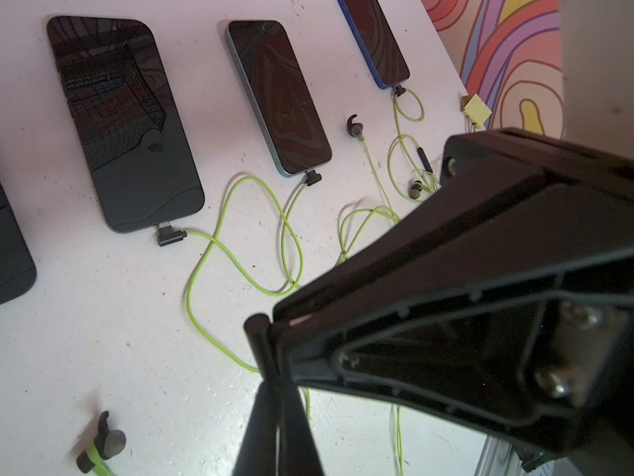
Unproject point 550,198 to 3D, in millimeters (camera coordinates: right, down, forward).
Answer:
(54, -9, 83)

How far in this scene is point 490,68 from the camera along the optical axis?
2.004 feet

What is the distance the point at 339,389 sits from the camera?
0.304ft

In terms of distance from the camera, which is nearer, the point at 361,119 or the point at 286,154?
the point at 286,154

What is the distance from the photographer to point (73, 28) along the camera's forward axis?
19.7cm

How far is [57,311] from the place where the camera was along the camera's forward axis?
0.172m

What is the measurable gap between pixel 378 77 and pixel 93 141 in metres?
0.348

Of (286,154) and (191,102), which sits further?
(286,154)

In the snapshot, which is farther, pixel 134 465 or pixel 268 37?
pixel 268 37

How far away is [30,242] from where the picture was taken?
169 millimetres

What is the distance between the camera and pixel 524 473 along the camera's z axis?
44.7 centimetres

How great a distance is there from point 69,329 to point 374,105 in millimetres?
384

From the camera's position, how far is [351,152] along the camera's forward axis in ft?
1.204

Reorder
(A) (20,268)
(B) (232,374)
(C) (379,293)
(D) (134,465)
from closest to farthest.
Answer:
1. (C) (379,293)
2. (A) (20,268)
3. (D) (134,465)
4. (B) (232,374)

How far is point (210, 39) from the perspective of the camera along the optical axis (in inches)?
10.85

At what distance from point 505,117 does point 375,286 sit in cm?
67.8

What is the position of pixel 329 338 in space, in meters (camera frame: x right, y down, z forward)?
(0.003, 0.024, 0.086)

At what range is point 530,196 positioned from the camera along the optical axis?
0.289 ft

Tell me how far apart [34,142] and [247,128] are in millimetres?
161

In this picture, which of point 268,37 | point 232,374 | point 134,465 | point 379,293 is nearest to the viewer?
point 379,293

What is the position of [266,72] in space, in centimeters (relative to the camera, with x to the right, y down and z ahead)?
(-5.0, -15.0, 30.0)

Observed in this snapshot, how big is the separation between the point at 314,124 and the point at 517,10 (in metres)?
0.457

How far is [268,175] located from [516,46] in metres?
0.531
